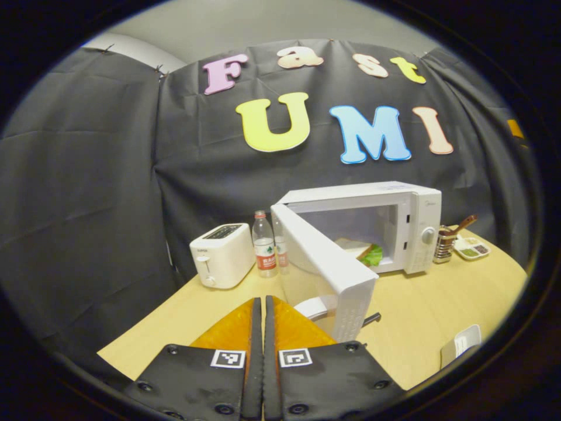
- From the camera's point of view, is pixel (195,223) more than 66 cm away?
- Yes
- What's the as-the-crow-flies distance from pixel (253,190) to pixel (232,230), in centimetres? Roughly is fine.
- 26 cm
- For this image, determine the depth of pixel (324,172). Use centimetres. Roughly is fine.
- 76 cm
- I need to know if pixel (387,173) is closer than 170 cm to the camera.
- Yes
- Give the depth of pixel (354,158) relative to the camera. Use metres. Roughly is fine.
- 0.73 m
